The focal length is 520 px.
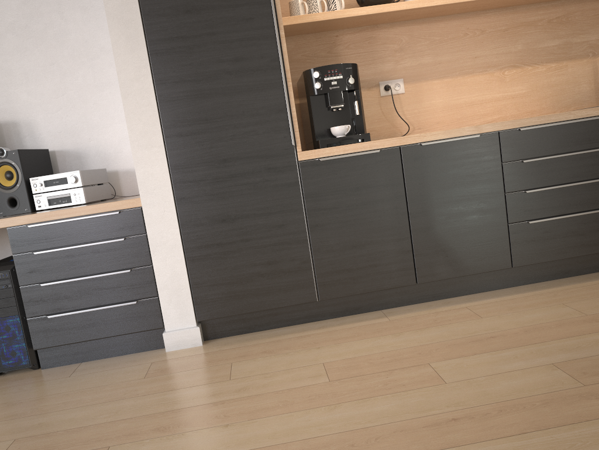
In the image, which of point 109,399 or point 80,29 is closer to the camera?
point 109,399

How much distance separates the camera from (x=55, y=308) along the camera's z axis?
8.02 feet

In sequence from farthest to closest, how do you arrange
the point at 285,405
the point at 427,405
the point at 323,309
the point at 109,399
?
the point at 323,309, the point at 109,399, the point at 285,405, the point at 427,405

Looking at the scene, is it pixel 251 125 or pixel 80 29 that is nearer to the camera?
pixel 251 125

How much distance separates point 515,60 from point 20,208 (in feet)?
9.55

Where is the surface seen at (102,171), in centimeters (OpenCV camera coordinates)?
(-107, -29, 281)

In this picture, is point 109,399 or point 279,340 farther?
point 279,340

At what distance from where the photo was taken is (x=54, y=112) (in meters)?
2.91

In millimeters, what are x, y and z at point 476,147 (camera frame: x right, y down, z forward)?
(867, -377, 2543)

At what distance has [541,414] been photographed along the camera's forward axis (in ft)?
4.86

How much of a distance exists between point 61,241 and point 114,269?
269 millimetres

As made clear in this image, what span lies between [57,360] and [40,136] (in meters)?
1.25

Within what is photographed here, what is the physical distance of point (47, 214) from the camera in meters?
2.39

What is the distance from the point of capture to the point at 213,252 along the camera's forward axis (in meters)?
2.48

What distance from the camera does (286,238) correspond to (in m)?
2.51

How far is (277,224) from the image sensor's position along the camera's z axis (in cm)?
250

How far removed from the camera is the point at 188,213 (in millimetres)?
2450

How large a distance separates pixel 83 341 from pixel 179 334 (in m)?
0.46

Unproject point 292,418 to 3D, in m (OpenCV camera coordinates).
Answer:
(-0.02, 0.62, 1.67)

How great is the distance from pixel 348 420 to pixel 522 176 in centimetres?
160

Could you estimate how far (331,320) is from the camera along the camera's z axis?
8.51 feet

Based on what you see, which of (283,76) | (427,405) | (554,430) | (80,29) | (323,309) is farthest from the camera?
(80,29)

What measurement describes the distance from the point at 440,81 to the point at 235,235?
158cm
